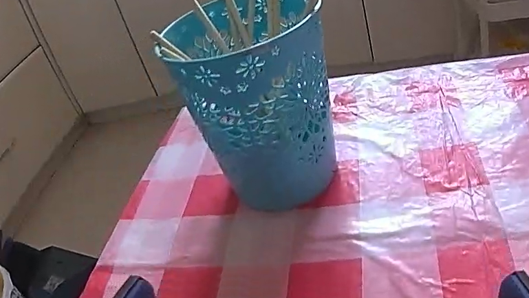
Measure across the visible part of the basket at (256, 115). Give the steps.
True size ≈ 10.4 cm
Edges: (195, 123), (327, 85)
Apparent size = sqrt((327 - 195)^2 + (123 - 85)^2) = 137 px
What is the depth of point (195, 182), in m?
0.41
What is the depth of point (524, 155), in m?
0.35
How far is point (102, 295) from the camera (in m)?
0.32
